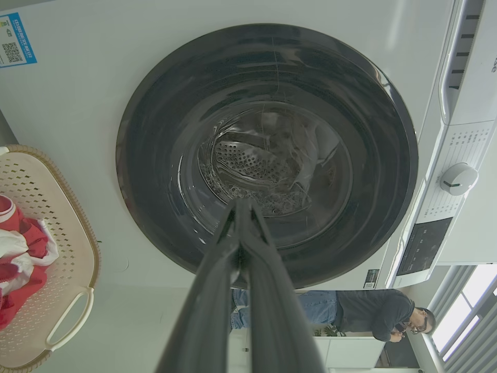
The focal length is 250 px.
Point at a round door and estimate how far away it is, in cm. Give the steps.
Position in the image: (165, 129)
Edges: (118, 132), (416, 173)
Size in the image = sqrt((416 - 118)**2 + (173 - 132)**2) = 301 px
True size ~ 44.5 cm
Distance from the camera = focal length * true size / size in the image = 250 * 44.5 / 301 = 37.0 cm
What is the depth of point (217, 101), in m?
0.375
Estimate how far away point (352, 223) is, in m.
0.444
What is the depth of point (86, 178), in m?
0.464
